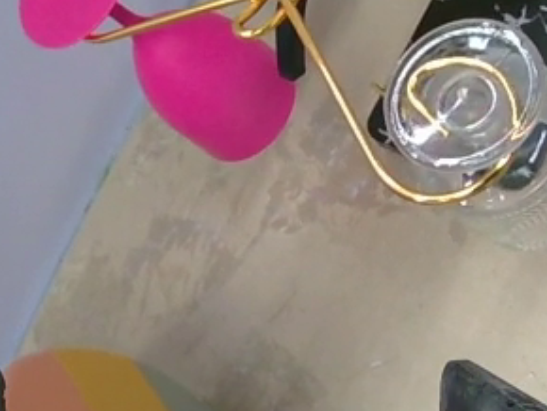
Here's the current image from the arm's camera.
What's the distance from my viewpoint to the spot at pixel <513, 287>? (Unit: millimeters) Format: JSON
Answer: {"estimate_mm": 514}
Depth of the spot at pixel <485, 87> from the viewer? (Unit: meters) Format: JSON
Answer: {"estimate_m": 0.260}
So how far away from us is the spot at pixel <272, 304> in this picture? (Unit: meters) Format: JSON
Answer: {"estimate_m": 0.595}
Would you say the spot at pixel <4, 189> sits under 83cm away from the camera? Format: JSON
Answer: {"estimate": true}
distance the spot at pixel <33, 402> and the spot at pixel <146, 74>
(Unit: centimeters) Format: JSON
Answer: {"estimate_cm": 20.1}
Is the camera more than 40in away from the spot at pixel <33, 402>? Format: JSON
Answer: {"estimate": false}
